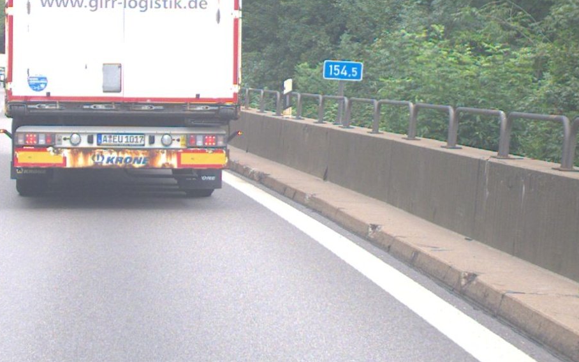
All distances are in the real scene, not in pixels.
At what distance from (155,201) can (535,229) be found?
8.74m

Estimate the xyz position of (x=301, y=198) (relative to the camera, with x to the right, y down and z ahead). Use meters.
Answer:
(0.14, 0.20, 25.80)

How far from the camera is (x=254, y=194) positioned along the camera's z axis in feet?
87.0

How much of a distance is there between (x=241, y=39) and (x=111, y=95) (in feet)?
4.88

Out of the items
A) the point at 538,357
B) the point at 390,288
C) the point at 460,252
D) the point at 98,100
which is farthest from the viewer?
the point at 98,100

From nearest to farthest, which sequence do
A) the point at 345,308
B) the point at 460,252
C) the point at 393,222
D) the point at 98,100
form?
1. the point at 345,308
2. the point at 460,252
3. the point at 393,222
4. the point at 98,100

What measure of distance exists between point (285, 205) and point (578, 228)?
9569mm

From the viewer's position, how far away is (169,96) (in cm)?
2297

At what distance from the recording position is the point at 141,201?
24824mm

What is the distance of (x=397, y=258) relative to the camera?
712 inches

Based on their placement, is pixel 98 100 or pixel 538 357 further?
pixel 98 100

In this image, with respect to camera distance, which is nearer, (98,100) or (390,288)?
(390,288)

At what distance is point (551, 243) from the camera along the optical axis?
1610 cm

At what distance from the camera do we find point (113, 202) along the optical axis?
2483 cm

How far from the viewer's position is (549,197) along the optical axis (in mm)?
16295

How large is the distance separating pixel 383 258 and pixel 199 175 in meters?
6.95

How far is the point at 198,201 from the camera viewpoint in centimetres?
2509

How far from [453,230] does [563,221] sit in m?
3.95

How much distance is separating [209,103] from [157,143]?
0.80 meters

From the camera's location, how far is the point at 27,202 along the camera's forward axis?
24596 millimetres

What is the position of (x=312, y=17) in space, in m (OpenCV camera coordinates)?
(0.80, -5.55, 74.68)

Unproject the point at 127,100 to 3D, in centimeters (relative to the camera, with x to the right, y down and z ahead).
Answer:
(-169, -83, 2279)
